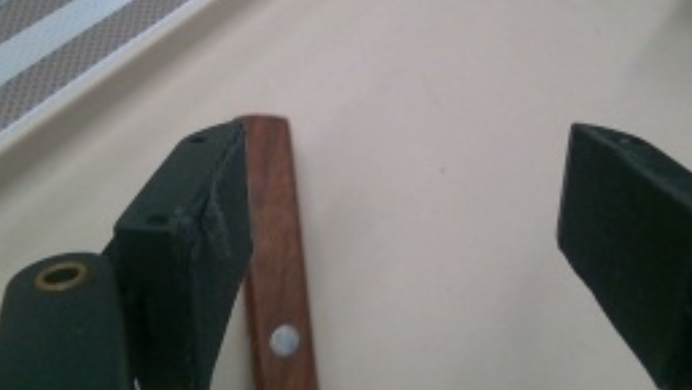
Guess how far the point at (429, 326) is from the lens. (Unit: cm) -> 15.4 centimeters
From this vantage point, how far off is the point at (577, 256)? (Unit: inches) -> 3.9 inches
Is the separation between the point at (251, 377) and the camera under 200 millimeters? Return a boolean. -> true
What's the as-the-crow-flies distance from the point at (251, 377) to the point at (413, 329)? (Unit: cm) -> 4.2 centimeters
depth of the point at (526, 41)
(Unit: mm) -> 213 millimeters
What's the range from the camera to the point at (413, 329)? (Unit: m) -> 0.152 meters
